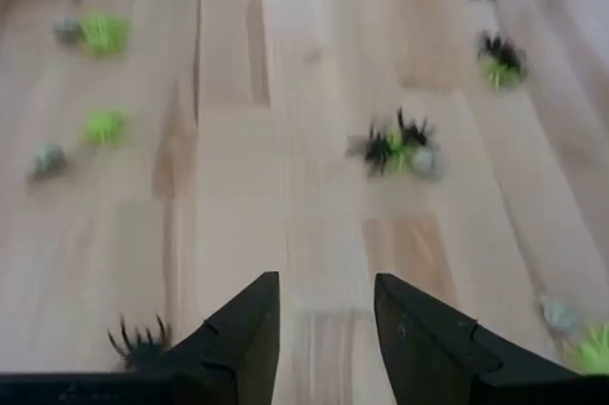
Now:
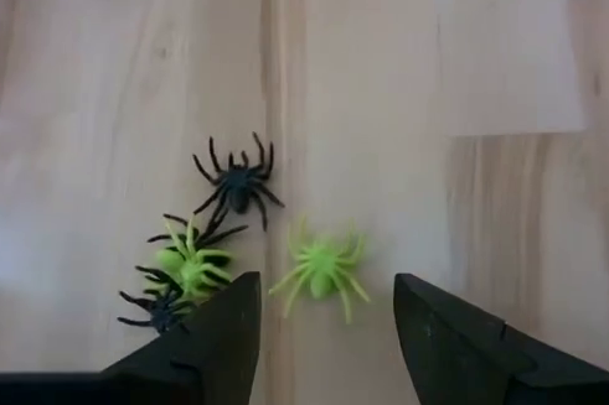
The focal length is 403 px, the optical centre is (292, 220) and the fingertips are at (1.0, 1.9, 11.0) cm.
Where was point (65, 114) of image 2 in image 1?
out of view
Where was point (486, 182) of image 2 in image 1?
[317, 348]
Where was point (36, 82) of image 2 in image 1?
out of view
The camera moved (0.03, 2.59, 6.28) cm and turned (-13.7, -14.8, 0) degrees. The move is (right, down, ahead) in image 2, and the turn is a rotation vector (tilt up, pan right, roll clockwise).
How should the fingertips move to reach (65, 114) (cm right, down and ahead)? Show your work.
Match in image 1: out of view, so can't triangulate
Estimated depth ≈ 14.9 cm
Right of the camera = (x - centre x) * depth / focal length = (65 - 292) * 14.9 / 403 = -8.4 cm
Down from the camera = (y - centre y) * depth / focal length = (114 - 220) * 14.9 / 403 = -3.9 cm
From the fingertips = (right, down, depth) - fingertips = (-8.4, -3.9, 14.9) - (1.0, 1.9, 11.0) = (-9.4, -5.8, 3.9) cm
Would the fingertips close on that exact spot? no
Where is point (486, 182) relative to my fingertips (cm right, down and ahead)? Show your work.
Match in image 1: (317, 348)
Lens distortion: small
With the camera's turn undone = (317, 348) rotated by (13.7, 14.8, 0) degrees = (422, 251)
Disparity in y = 251 - 182 = 69 px
Pixels from centre = 251 - 220 = 31 px
Depth = (focal length * move down - pixels from centre * move ahead) / disparity = (403 * 2.59 - 31 * 6.28) / 69 = (1043.77 - 194.68) / 69 = 849.09 / 69 = 12.3 cm
Right of the camera = (x - centre x) * depth / focal length = (486 - 292) * 12.3 / 403 = 5.9 cm
Down from the camera = (y - centre y) * depth / focal length = (182 - 220) * 12.3 / 403 = -1.2 cm
From the fingertips = (right, down, depth) - fingertips = (5.9, -1.2, 12.3) - (1.0, 1.9, 11.0) = (4.9, -3.1, 1.3) cm
Would the fingertips close on that exact spot? no
